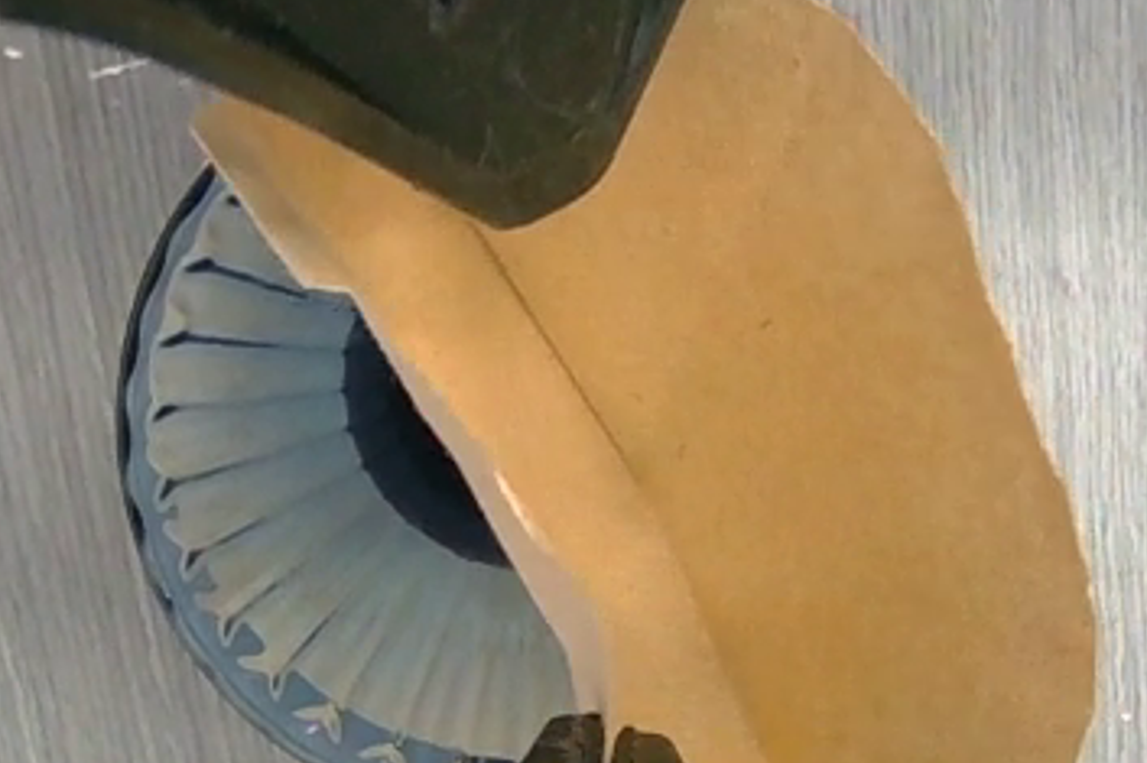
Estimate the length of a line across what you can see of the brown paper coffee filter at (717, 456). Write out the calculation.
Physical span ~ 5.4 cm
Endpoints: (529, 584), (979, 281)
Apparent span = sqrt((979 - 529)**2 + (584 - 281)**2) = 543 px
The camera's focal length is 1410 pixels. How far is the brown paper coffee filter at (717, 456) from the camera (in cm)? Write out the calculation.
Distance = focal length * physical span / apparent span = 1410 * 5.4 / 543 = 14.0 cm
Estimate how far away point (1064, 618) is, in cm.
13.2
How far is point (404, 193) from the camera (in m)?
0.14
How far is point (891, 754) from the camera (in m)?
0.14
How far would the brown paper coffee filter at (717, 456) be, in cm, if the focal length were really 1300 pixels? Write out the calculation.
Distance = focal length * physical span / apparent span = 1300 * 5.4 / 543 = 12.9 cm
